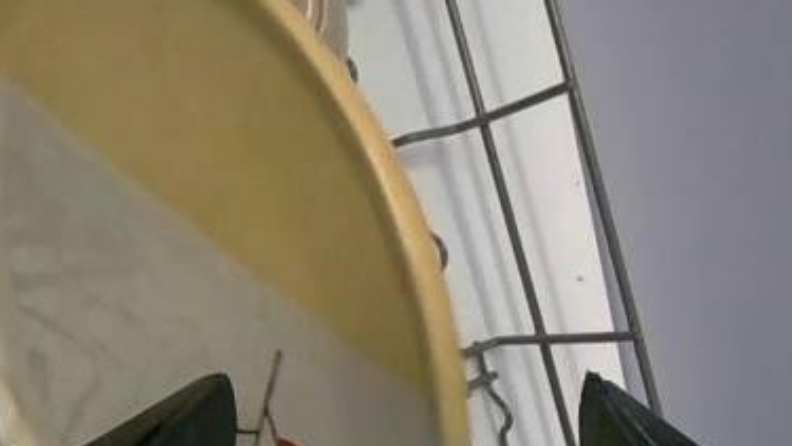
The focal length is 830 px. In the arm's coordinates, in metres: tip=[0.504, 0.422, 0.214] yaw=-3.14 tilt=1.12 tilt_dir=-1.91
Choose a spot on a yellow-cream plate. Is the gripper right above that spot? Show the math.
Yellow-cream plate: pixel (163, 320)
Spot straight below the gripper: (297, 399)
Gap right in the picture: about -0.018 m
Gap up in the picture: about 0.020 m
Picture right, in the arm's axes = (cos(yaw), sin(yaw)) = (cos(-3.14), sin(-3.14)) = (-1.000, -0.002)
Picture up, in the arm's axes = (-sin(yaw), cos(yaw)) = (0.002, -1.000)
Move = gap right * picture right + gap up * picture up = -0.018 * (-1.000, -0.002) + 0.020 * (0.002, -1.000) = (0.018, -0.020) m
New position = tip + move = (0.504, 0.422) + (0.018, -0.020) = (0.522, 0.402) m
Distance to move = sqrt(0.018^2 + (-0.020)^2) = 0.027 m
Lined up (within 0.02 m)? 0.027 >= 0.02, so no
